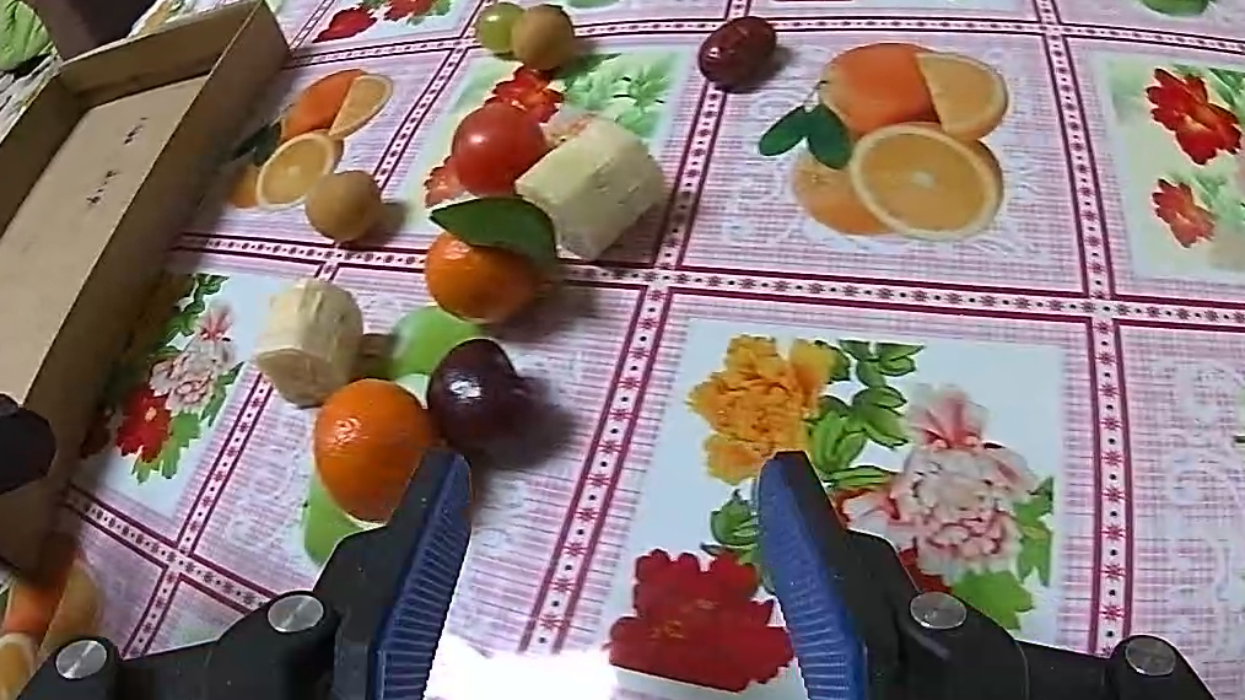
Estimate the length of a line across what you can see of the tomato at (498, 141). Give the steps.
True size ≈ 3.1 cm
Edge pixels: (462, 184), (525, 111)
Size in pixels = √((525 − 462)² + (184 − 111)²) = 96 px
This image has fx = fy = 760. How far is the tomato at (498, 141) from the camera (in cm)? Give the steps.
Depth = focal length × true size ÷ size in pixels = 760 × 3.1 ÷ 96 = 24.5 cm
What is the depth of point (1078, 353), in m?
0.163
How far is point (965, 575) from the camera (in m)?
0.140
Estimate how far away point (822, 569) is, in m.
0.086
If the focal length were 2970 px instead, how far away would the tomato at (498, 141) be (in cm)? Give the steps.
Depth = focal length × true size ÷ size in pixels = 2970 × 3.1 ÷ 96 = 95.9 cm
